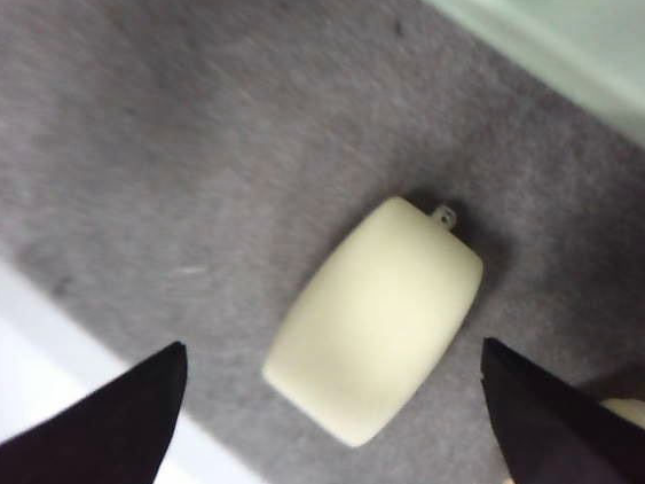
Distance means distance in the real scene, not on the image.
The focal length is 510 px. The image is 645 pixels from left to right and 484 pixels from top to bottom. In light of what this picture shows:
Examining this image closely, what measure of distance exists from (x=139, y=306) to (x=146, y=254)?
1.9 centimetres

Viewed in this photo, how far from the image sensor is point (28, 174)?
185mm

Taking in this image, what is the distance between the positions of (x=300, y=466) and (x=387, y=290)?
78 mm

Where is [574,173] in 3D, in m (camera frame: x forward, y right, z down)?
(0.141, 0.069, -0.019)

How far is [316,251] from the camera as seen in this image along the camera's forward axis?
0.162 metres

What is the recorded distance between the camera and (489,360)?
0.116m

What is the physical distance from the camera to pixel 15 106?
183 millimetres

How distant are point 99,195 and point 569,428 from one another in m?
0.157

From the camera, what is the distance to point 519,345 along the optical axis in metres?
0.150

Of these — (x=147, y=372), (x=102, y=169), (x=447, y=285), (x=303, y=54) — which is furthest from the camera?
(x=102, y=169)

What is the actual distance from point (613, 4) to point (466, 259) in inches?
2.59

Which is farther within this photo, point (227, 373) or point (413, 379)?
point (227, 373)

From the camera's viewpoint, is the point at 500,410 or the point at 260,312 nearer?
the point at 500,410

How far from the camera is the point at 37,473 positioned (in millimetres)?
73

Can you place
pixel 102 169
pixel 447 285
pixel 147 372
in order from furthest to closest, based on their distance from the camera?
pixel 102 169 → pixel 447 285 → pixel 147 372

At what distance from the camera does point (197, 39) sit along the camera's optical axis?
16.4cm

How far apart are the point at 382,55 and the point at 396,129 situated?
0.86 inches

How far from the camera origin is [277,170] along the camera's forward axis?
162 mm

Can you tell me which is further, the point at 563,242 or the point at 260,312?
the point at 260,312

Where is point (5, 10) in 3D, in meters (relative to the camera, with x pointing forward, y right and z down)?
(0.180, -0.110, -0.080)

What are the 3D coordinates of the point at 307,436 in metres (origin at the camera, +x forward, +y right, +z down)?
(0.169, -0.005, 0.063)

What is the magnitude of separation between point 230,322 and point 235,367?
0.015 metres

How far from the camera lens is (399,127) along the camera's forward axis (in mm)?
151
